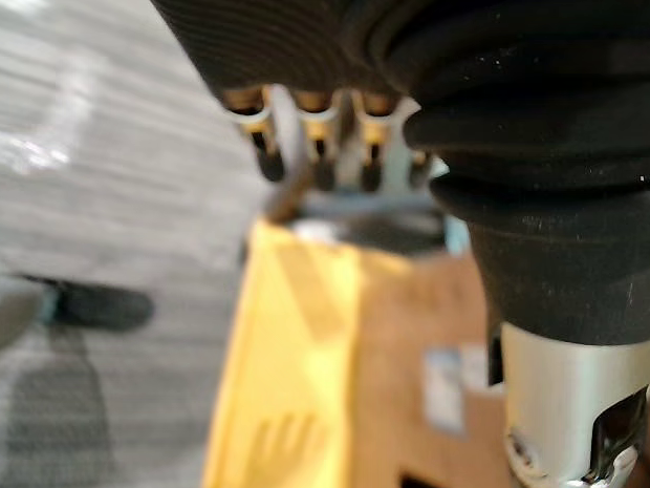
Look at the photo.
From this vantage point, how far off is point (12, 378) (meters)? Roughly 0.425 meters.
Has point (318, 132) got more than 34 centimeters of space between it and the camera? no
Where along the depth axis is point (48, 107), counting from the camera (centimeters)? Around 54.2 centimeters.
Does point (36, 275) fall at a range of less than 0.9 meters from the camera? yes
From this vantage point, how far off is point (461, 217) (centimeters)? The camera is 6.8 centimeters from point (461, 217).
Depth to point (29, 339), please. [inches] About 17.6 inches.
